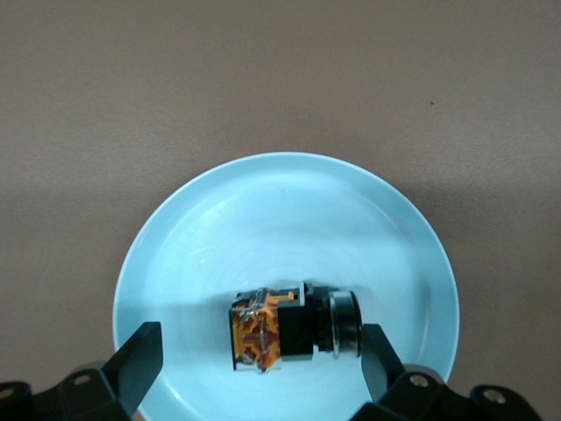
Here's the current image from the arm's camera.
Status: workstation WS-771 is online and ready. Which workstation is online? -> WS-771
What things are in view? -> A plate, a black and orange component, gripper fingers, and a brownish surface.
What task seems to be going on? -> A gripper seems to be picking up or placing a small component on a plate.
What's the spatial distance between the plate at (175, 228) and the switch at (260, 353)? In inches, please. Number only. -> 3
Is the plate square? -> No, the plate is round.
